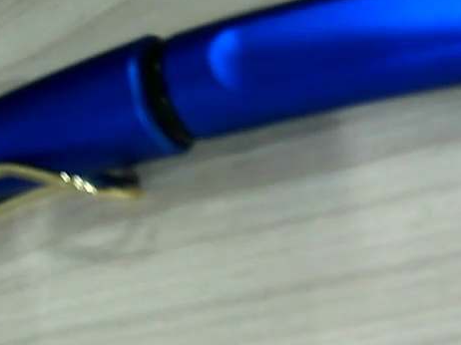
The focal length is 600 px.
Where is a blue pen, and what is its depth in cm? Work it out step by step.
Location: (134, 105)
Edges: (137, 40), (176, 153)
Apparent size = sqrt((176 - 137)^2 + (153 - 40)^2) = 120 px
Physical size: about 1.3 cm
Depth = focal length * physical size / apparent size = 600 * 1.3 / 120 = 6.5 cm
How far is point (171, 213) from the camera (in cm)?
7.2
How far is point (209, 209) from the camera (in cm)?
6.9
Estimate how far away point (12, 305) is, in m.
0.084
